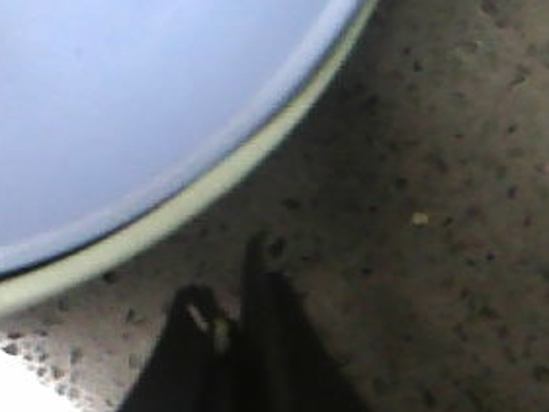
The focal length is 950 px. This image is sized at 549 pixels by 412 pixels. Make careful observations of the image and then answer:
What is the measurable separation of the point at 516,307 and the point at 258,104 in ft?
0.230

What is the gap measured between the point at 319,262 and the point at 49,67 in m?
0.052

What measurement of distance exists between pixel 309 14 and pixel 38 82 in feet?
0.144

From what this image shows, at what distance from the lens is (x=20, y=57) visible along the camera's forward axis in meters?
0.131

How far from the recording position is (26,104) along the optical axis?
0.404ft

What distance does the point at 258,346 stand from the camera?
9.8 centimetres

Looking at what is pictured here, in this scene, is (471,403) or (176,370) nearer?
(176,370)

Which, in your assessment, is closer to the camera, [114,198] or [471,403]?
[114,198]

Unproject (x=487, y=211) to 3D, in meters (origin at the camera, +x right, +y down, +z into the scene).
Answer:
(0.033, 0.001, 0.153)

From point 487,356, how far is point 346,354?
0.021 m

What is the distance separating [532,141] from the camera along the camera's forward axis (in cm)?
15.5

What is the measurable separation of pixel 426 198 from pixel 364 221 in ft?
0.035

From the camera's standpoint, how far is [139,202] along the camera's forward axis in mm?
98

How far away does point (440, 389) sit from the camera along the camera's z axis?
0.490 feet

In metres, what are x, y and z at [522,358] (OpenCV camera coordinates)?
(0.037, 0.023, 0.150)

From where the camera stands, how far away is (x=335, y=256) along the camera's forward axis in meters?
0.152

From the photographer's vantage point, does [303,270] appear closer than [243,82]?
No

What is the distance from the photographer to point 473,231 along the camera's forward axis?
6.02 inches

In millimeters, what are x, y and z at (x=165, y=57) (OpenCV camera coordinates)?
(-14, -18, 118)

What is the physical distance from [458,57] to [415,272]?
0.036m

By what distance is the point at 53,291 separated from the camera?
0.098 meters
